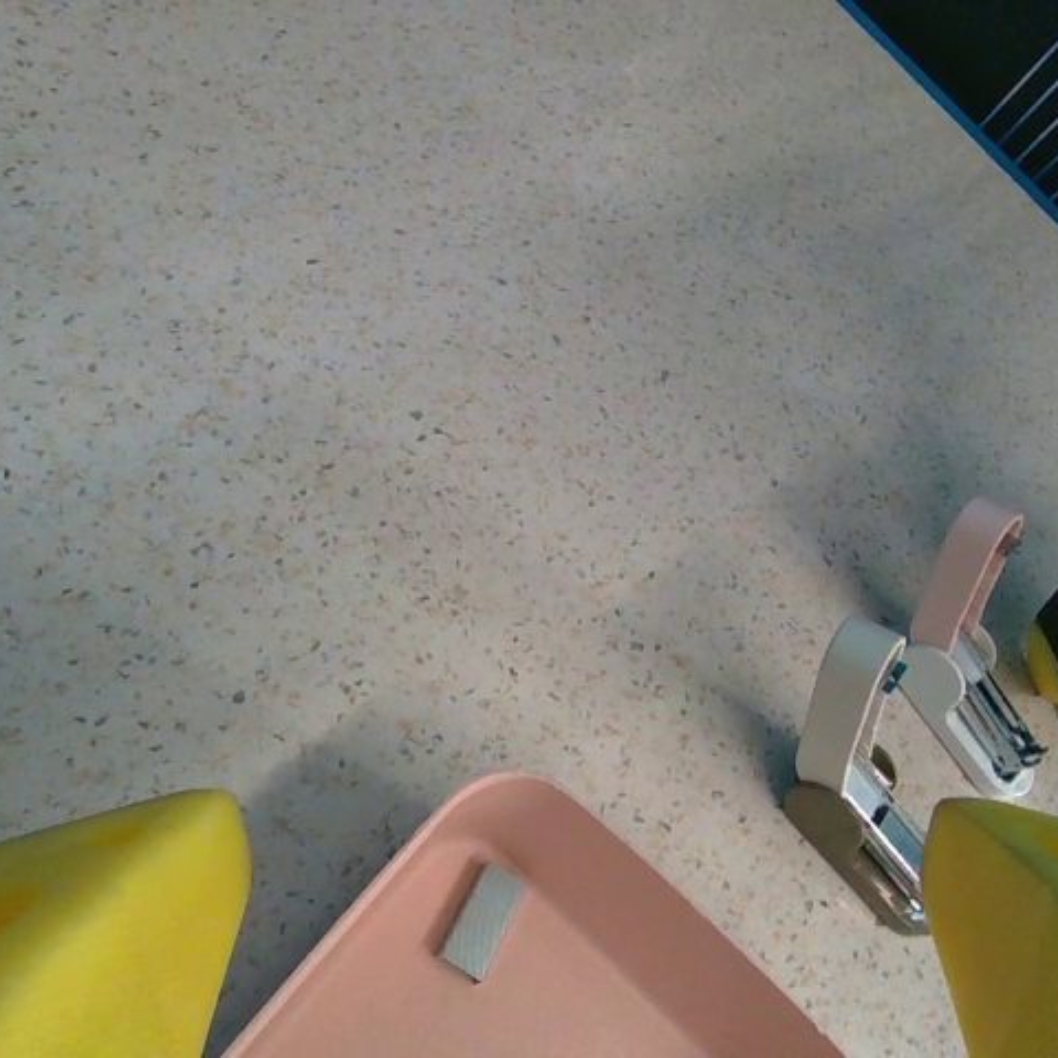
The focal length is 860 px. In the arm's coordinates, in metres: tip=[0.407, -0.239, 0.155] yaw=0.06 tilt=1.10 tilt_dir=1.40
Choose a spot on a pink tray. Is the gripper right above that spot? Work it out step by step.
Pink tray: pixel (607, 968)
Where the gripper would land: (345, 968)
Error right in the picture ≈ 0.068 m
Error up in the picture ≈ 0.003 m
Picture right, in the arm's axes = (cos(yaw), sin(yaw)) = (cos(0.06), sin(0.06)) = (0.998, 0.060)
Picture up, in the arm's axes = (-sin(yaw), cos(yaw)) = (-0.060, 0.998)
Move = error right * picture right + error up * picture up = 0.068 * (0.998, 0.060) + 0.003 * (-0.060, 0.998) = (0.068, 0.007) m
Goal = tip + move = (0.407, -0.239) + (0.068, 0.007) = (0.475, -0.232) m
Distance to move = sqrt(0.068^2 + 0.007^2) = 0.068 m
Lined up (within 0.02 m)? 0.068 >= 0.02, so no
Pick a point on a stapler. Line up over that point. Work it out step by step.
Stapler: pixel (843, 805)
Where the gripper would land: (345, 968)
Error right in the picture ≈ 0.134 m
Error up in the picture ≈ 0.047 m
Picture right, in the arm's axes = (cos(yaw), sin(yaw)) = (cos(0.06), sin(0.06)) = (0.998, 0.060)
Picture up, in the arm's axes = (-sin(yaw), cos(yaw)) = (-0.060, 0.998)
Move = error right * picture right + error up * picture up = 0.134 * (0.998, 0.060) + 0.047 * (-0.060, 0.998) = (0.131, 0.055) m
Goal = tip + move = (0.407, -0.239) + (0.131, 0.055) = (0.538, -0.184) m
Distance to move = sqrt(0.131^2 + 0.055^2) = 0.142 m
Lined up before the move (within 0.02 m)? 0.142 >= 0.02, so no
